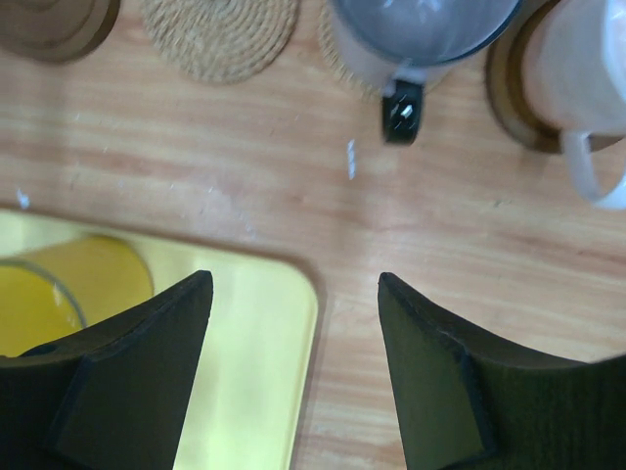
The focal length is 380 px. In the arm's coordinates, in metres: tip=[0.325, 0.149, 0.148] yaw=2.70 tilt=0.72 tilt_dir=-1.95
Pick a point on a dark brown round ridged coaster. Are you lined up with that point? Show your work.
Dark brown round ridged coaster: at (535, 134)
Where the gripper would land if it went straight down: (311, 232)
Error right in the picture ≈ 0.148 m
Error up in the picture ≈ 0.069 m
Picture right, in the arm's axes = (cos(yaw), sin(yaw)) = (cos(2.70), sin(2.70)) = (-0.904, 0.427)
Picture up, in the arm's axes = (-sin(yaw), cos(yaw)) = (-0.427, -0.904)
Move = error right × picture right + error up × picture up = 0.148 × (-0.904, 0.427) + 0.069 × (-0.427, -0.904) = (-0.163, 0.001) m
Target = tip + move = (0.325, 0.149) + (-0.163, 0.001) = (0.162, 0.150) m
Length of the move = √((-0.163)² + 0.001²) = 0.163 m
Lined up (within 0.02 m)? 0.163 ≥ 0.02, so no
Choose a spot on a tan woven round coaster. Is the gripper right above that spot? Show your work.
Tan woven round coaster: at (220, 41)
Where the gripper would land if it went straight down: (311, 232)
Error right in the picture ≈ -0.062 m
Error up in the picture ≈ 0.131 m
Picture right, in the arm's axes = (cos(yaw), sin(yaw)) = (cos(2.70), sin(2.70)) = (-0.904, 0.427)
Picture up, in the arm's axes = (-sin(yaw), cos(yaw)) = (-0.427, -0.904)
Move = error right × picture right + error up × picture up = -0.062 × (-0.904, 0.427) + 0.131 × (-0.427, -0.904) = (0.000, -0.145) m
Target = tip + move = (0.325, 0.149) + (0.000, -0.145) = (0.325, 0.004) m
Length of the move = √(0.000² + (-0.145)²) = 0.145 m
Lined up (within 0.02 m)? 0.145 ≥ 0.02, so no
